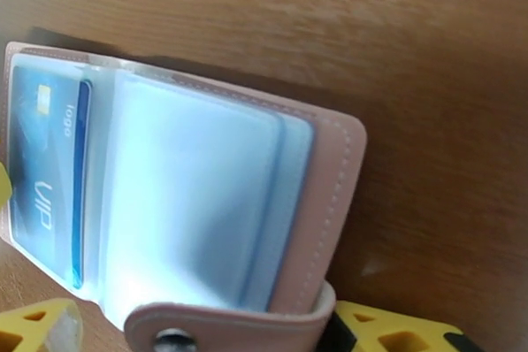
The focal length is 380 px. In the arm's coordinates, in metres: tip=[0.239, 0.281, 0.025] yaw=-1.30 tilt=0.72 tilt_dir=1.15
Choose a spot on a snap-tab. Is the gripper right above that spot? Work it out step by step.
Snap-tab: at (170, 338)
Where the gripper would land: (220, 309)
Gap right in the picture: about 0.003 m
Gap up in the picture: about 0.006 m (measured in the arm's xy plane; from this camera angle, the point appears below the landing spot)
Picture right, in the arm's axes = (cos(yaw), sin(yaw)) = (cos(-1.30), sin(-1.30)) = (0.267, -0.964)
Picture up, in the arm's axes = (-sin(yaw), cos(yaw)) = (0.964, 0.267)
Move = gap right * picture right + gap up * picture up = 0.003 * (0.267, -0.964) + 0.006 * (0.964, 0.267) = (0.007, -0.001) m
Target = tip + move = (0.239, 0.281) + (0.007, -0.001) = (0.246, 0.280) m
Length of the move = sqrt(0.007^2 + (-0.001)^2) = 0.007 m
Lined up (within 0.02 m)? 0.007 < 0.02, so yes
